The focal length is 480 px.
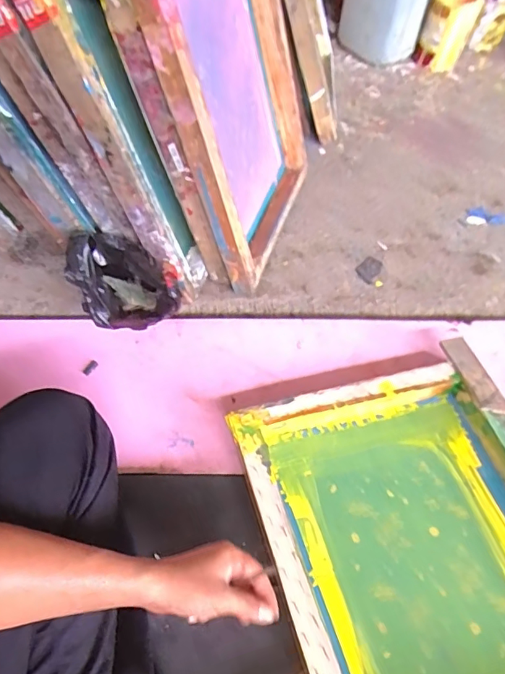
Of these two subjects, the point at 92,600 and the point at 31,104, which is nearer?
the point at 92,600

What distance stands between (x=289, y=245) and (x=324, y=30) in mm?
608

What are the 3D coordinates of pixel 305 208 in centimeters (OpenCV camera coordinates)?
(9.4, -23.2, 98.2)

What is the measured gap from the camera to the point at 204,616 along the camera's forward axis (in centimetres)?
43.8

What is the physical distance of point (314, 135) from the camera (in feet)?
3.650

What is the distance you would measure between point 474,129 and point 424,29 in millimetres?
254

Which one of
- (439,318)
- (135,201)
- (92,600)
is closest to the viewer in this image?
(92,600)

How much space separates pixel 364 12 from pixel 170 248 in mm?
829

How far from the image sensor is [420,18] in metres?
1.219

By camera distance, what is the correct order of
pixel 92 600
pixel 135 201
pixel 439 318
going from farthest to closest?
pixel 439 318 → pixel 135 201 → pixel 92 600

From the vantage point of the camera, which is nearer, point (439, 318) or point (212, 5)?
point (212, 5)

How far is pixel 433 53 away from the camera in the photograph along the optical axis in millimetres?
1249

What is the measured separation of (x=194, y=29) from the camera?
66.6 centimetres

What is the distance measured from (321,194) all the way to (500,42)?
0.717 meters

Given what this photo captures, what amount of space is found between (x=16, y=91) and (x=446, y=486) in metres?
0.747

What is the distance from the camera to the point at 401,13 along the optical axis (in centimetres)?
120.4

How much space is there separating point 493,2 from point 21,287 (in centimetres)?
120.0

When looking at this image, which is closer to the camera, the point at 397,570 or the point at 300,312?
the point at 397,570

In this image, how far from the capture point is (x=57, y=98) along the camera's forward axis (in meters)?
0.606

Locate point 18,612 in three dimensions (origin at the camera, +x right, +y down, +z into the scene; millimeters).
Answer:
(-200, 236, 364)

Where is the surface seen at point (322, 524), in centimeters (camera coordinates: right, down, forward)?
(9.0, 24.9, 61.3)

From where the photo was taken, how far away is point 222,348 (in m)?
0.764

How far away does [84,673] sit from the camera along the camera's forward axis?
0.420 meters
